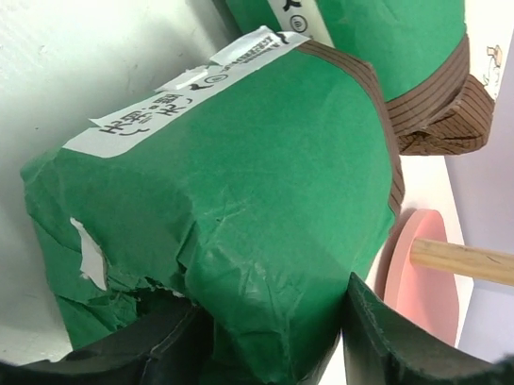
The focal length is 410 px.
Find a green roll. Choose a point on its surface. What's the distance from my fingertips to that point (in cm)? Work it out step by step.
Where the fingertips would meet: at (284, 278), depth ≈ 14.9 cm
Green roll: at (232, 188), depth ≈ 10.2 cm
Forward = object depth − fingertip depth = 10.2 − 14.9 = -4.7 cm
Right of the fingertips ≈ -1.1 cm
Down from the fingertips ≈ -2.7 cm
Total distance = √(forward² + right² + down²) = √((-4.7)² + (-1.1)² + (-2.7)²) = 5.5 cm
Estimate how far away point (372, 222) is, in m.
0.141
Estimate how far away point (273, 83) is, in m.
0.134
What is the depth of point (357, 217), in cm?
13.1
